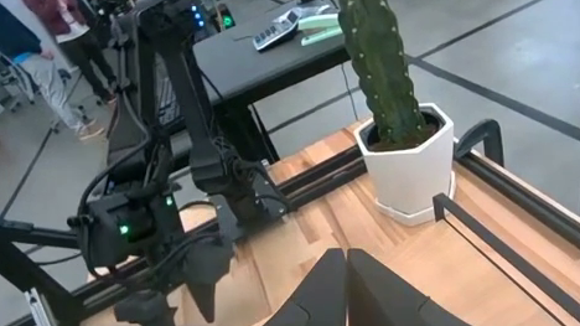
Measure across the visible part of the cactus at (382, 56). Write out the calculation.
True size ≈ 6.6 cm
Edge pixels: (353, 66), (403, 49)
Size in pixels = √((403 − 353)² + (66 − 49)²) = 53 px
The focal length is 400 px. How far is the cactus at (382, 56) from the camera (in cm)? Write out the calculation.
Distance = focal length × true size ÷ size in pixels = 400 × 6.6 ÷ 53 = 49.8 cm
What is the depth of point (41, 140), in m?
4.418
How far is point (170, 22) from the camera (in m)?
0.544
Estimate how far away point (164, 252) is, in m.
0.505
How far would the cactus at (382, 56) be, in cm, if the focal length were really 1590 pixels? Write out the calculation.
Distance = focal length × true size ÷ size in pixels = 1590 × 6.6 ÷ 53 = 198.0 cm
